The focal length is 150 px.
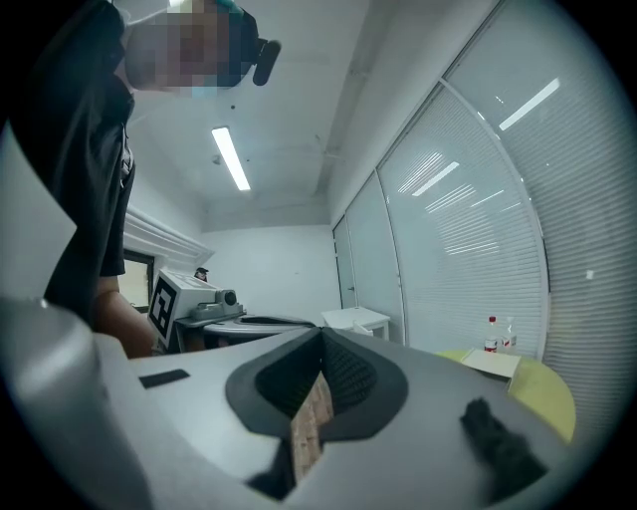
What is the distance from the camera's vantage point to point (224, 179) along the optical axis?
269.2cm

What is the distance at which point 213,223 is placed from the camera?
3208mm

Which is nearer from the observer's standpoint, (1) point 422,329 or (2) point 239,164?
(1) point 422,329

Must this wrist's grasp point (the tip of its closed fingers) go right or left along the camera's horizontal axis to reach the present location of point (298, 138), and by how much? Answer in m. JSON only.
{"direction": "left", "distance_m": 0.365}

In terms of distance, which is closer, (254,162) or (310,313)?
(254,162)

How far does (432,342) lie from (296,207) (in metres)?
3.57

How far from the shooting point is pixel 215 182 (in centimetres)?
269.1

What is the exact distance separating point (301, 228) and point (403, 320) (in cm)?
285.2

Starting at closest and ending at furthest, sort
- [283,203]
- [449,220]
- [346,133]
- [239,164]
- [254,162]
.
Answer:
1. [449,220]
2. [239,164]
3. [346,133]
4. [254,162]
5. [283,203]

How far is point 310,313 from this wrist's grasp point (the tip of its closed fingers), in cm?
332.3

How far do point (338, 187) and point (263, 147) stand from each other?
159.3cm

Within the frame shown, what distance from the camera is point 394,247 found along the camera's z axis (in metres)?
1.42

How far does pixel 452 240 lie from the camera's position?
2.688 ft

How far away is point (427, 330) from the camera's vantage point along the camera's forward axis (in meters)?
1.02

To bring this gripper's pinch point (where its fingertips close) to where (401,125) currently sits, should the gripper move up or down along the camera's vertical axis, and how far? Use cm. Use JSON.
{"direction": "up", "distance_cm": 122.3}

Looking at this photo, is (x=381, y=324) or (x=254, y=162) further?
(x=254, y=162)

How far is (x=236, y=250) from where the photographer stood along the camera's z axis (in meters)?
3.18

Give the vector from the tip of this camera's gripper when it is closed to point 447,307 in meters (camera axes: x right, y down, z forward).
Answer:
(0.917, 0.328, 0.749)

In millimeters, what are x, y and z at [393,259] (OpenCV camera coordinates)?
(752, 54, 1452)

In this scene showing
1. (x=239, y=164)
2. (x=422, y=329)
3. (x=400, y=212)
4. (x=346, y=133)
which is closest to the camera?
(x=422, y=329)

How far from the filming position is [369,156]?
64.41 inches

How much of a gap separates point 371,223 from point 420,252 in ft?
2.75

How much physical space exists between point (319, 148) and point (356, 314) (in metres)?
2.79

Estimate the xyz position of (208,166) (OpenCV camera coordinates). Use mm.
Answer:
(-2140, -1673, 2247)

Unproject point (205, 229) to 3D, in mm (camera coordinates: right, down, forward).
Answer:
(-2821, -605, 3150)

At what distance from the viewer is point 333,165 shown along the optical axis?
298.4 centimetres

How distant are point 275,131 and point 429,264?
8.914 ft
